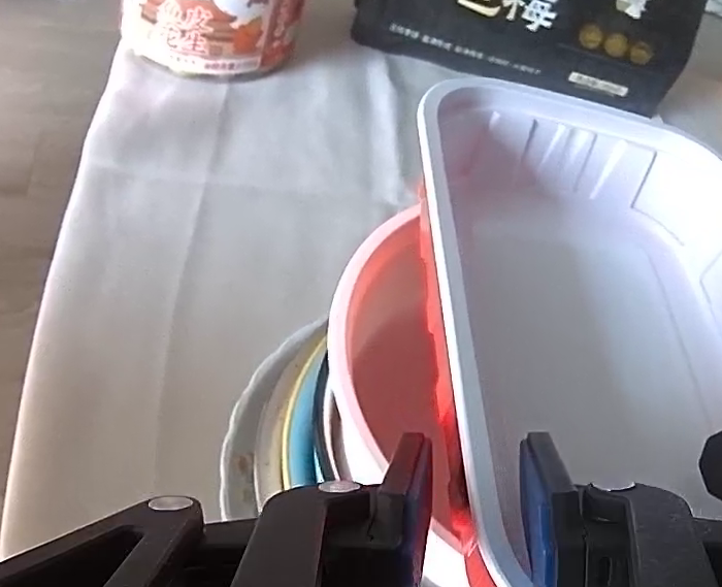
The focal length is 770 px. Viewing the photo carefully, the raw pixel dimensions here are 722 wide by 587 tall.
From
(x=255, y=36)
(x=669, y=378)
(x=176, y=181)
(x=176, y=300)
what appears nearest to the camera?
(x=669, y=378)

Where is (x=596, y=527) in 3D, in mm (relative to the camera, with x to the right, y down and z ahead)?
(31, 32, 98)

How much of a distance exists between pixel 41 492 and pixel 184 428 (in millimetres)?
67

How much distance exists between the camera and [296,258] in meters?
0.390

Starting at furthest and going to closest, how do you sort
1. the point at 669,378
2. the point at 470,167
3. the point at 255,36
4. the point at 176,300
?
the point at 255,36
the point at 176,300
the point at 470,167
the point at 669,378

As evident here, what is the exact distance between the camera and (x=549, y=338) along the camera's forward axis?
211mm

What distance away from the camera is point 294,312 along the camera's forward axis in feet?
1.208

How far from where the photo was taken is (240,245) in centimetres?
38.6

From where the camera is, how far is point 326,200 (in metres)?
0.421

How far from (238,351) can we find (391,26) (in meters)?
0.278

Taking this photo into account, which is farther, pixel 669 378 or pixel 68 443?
pixel 68 443

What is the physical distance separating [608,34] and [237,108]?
0.266 m

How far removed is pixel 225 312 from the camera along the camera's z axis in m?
0.358

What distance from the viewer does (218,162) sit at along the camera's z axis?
0.417 meters

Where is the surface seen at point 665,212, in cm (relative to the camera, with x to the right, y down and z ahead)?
(10.0, -2.7, 24.0)

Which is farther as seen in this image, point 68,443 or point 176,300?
point 176,300

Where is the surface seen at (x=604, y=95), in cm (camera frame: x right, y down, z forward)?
(17.8, -14.7, 53.6)

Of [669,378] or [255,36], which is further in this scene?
[255,36]

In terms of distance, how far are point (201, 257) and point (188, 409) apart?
0.278 feet

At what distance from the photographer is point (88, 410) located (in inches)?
12.16

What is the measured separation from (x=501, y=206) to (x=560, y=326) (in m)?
0.044

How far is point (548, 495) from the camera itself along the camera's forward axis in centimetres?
11.0

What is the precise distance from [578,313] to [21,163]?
884 millimetres
